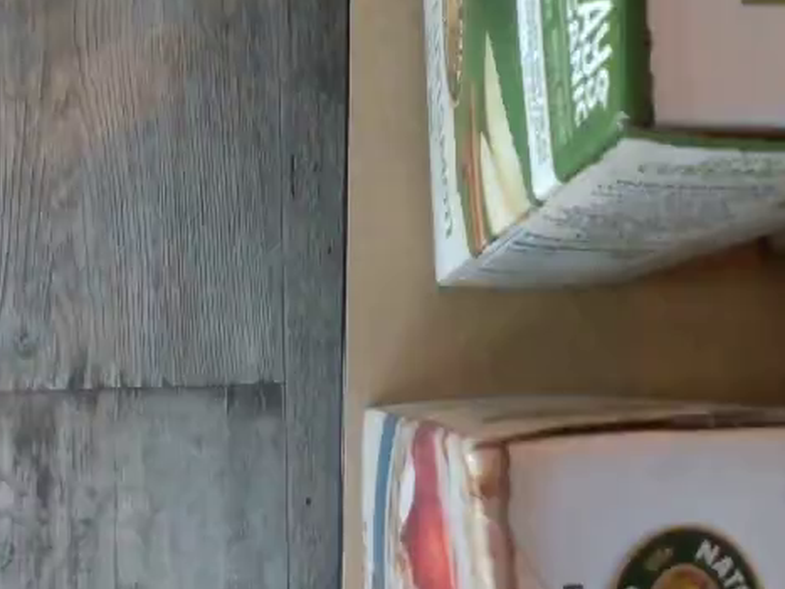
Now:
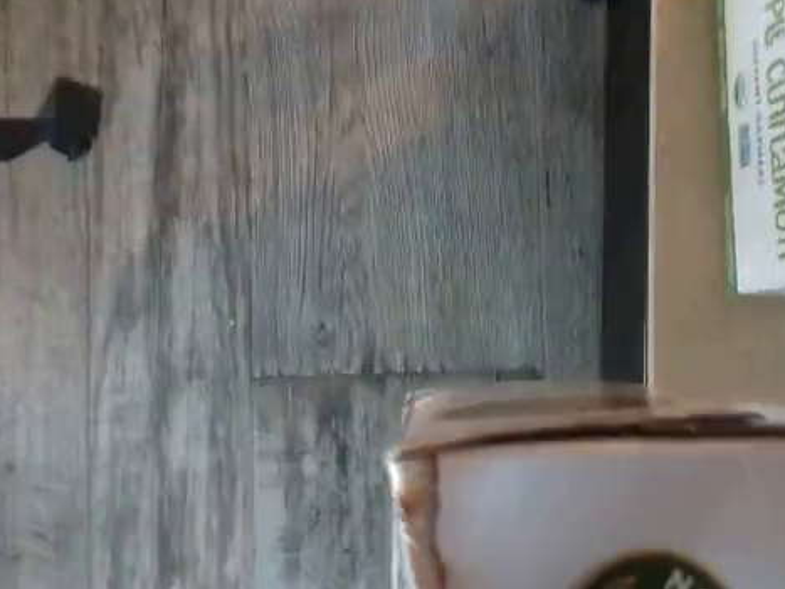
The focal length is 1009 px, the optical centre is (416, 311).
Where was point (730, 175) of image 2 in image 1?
[429, 149]
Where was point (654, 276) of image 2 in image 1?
[349, 268]
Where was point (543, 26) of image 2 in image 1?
out of view
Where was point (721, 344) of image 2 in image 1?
[426, 346]
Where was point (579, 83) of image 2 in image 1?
[330, 60]
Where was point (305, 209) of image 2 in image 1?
[9, 200]
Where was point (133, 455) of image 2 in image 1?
out of view
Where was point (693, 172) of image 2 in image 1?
[394, 146]
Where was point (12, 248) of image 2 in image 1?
out of view
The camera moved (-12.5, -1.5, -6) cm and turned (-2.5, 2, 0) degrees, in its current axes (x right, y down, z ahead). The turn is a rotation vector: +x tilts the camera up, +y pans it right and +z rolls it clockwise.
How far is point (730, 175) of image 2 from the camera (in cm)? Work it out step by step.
Match in image 1: (429, 149)
Lens distortion: small
Without the rotation = (429, 149) rotated by (2.5, -2, 0) degrees = (394, 103)
Shift in x = 394 - 730 = -336 px
Pixels from centre = 394 - 416 = -22 px
Depth = (focal length * move right - pixels from centre * move ahead) / shift = (1009 * (-12.5) - (-22) * (-6)) / (-336) = (-12612.5 - 132) / (-336) = -12744.5 / (-336) = 37.9 cm
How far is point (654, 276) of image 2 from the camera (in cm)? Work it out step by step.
Match in image 1: (349, 268)
Lens distortion: small
Without the rotation = (349, 268) rotated by (2.5, -2, 0) degrees = (313, 224)
Shift in x = 313 - 654 = -341 px
Pixels from centre = 313 - 416 = -103 px
Depth = (focal length * move right - pixels from centre * move ahead) / shift = (1009 * (-12.5) - (-103) * (-6)) / (-341) = (-12612.5 - 618) / (-341) = -13230.5 / (-341) = 38.8 cm
